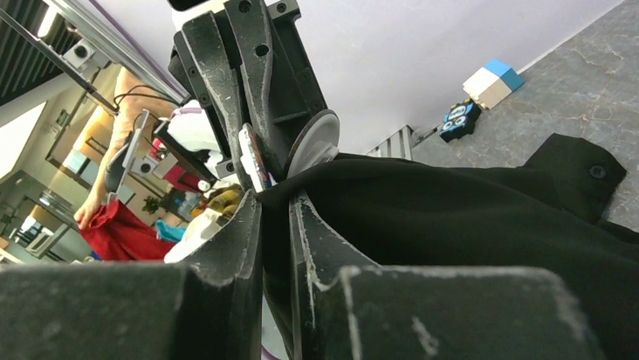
Query: How far away from the viewer does the black button sit (millimetres)? Leave out the unit.
Result: 338
Query: Which direction, left or right, aligns the end effector with the black button?
Result: right
